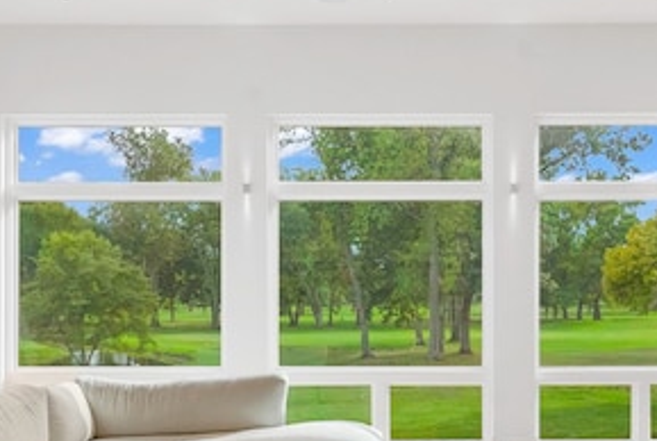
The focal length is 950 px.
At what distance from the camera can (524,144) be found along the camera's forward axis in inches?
284

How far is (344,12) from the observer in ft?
23.1

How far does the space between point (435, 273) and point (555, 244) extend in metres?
0.96

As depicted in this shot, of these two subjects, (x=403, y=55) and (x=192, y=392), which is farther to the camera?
(x=403, y=55)

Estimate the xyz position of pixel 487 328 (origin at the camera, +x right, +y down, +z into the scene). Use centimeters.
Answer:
(123, 83, 719)

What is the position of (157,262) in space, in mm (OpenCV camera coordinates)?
(-1315, 335, 7439)

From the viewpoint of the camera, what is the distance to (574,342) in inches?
283

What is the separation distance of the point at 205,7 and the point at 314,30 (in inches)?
34.0

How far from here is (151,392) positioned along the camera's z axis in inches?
223

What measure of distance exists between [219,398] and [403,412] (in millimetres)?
2021

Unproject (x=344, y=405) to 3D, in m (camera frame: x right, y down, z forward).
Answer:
(0.12, 1.43, 7.24)

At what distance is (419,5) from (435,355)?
261 centimetres

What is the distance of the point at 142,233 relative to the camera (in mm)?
7475

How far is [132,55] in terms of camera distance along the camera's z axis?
7.42 metres

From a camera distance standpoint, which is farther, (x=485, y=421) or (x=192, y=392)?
(x=485, y=421)

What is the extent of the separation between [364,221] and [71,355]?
2513 mm

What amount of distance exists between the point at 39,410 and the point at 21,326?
2.78 metres

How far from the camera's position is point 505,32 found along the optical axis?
7271 mm

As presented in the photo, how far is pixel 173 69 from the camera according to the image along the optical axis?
7.39 meters

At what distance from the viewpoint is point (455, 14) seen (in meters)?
7.02
